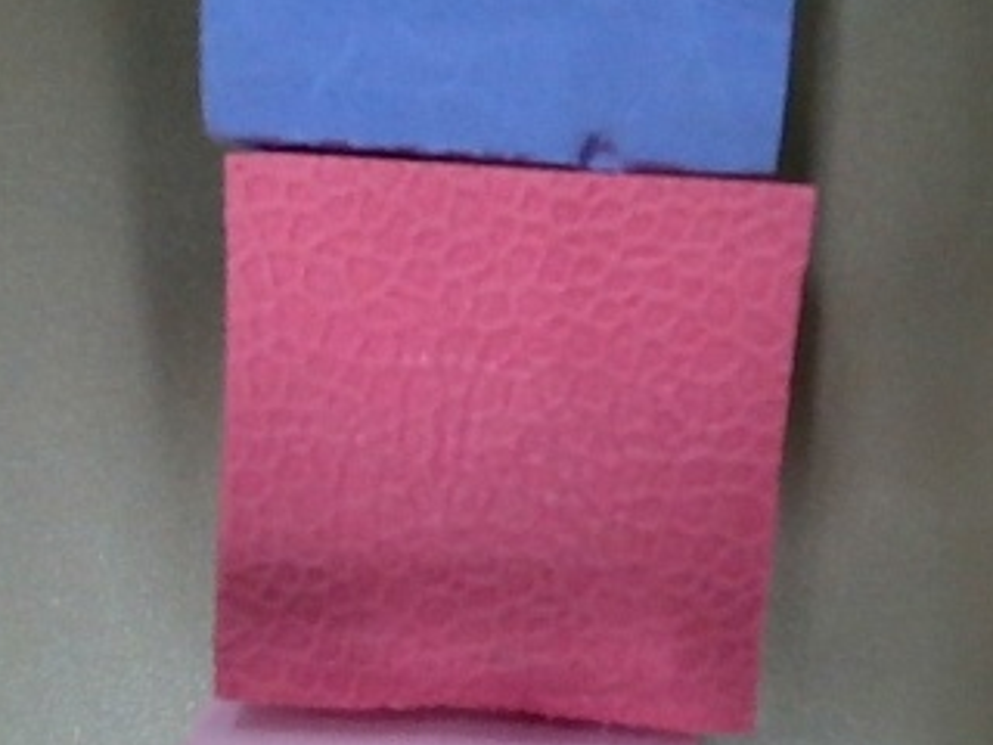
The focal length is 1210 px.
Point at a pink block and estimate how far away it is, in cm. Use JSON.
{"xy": [504, 374], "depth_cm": 12.7}
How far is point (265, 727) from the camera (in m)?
0.137
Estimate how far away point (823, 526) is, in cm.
18.8
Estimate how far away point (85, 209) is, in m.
0.174
